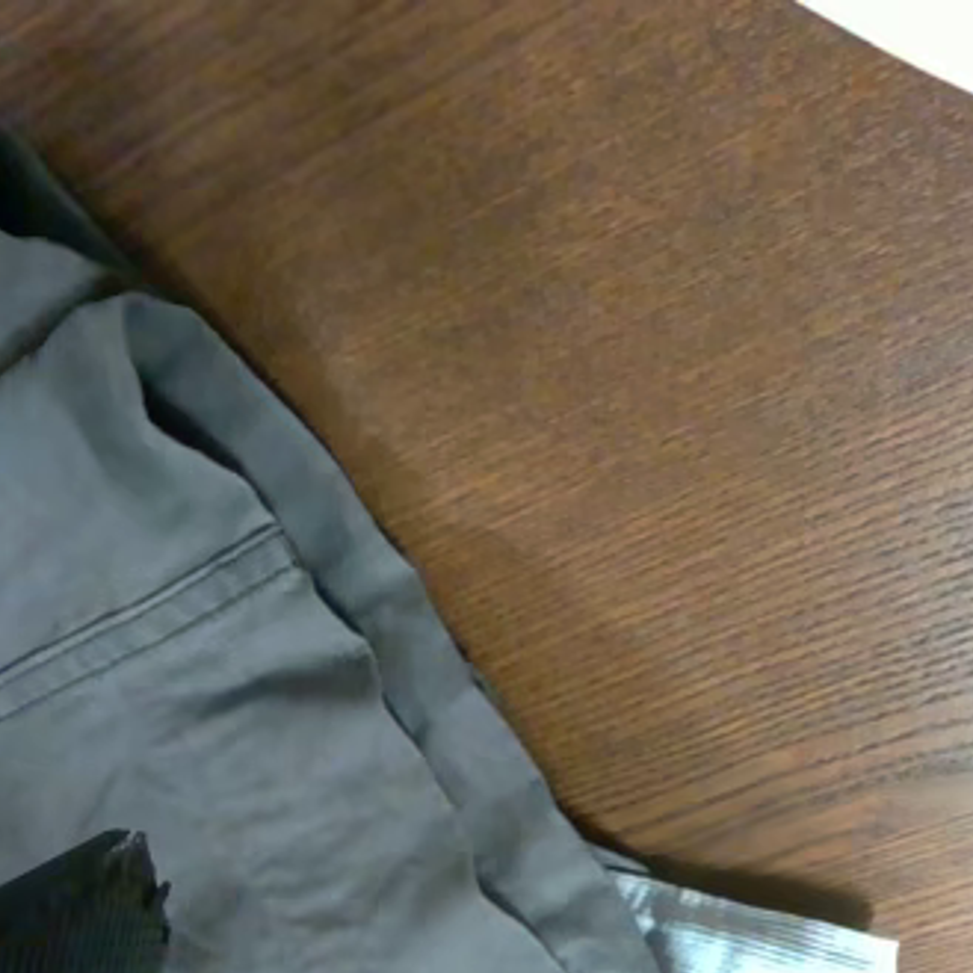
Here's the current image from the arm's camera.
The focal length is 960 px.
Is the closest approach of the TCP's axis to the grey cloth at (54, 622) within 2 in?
No.
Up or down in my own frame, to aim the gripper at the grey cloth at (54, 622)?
Down.
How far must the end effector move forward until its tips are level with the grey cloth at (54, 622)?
107 mm.
